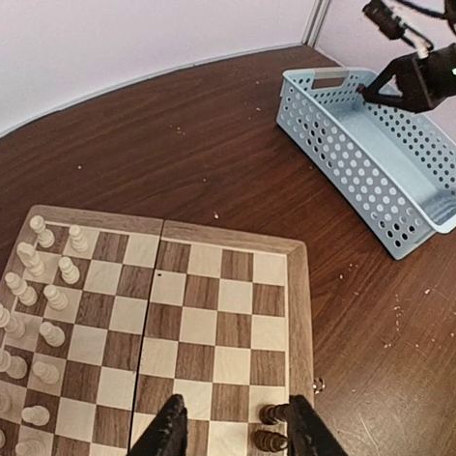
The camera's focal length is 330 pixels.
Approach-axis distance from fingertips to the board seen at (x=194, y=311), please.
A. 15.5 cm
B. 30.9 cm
A

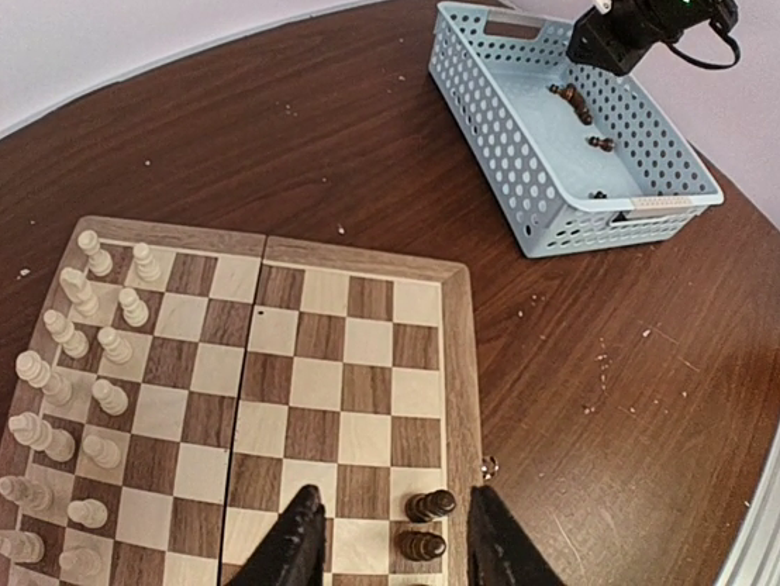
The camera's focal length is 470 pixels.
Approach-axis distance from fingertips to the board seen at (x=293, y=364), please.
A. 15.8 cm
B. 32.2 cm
A

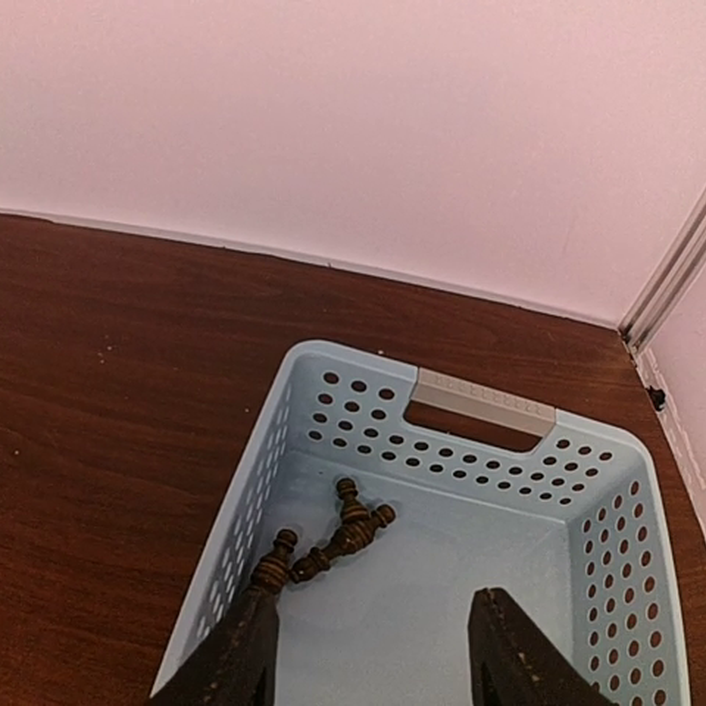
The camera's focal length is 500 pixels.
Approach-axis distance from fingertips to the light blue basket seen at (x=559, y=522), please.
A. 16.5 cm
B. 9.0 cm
A

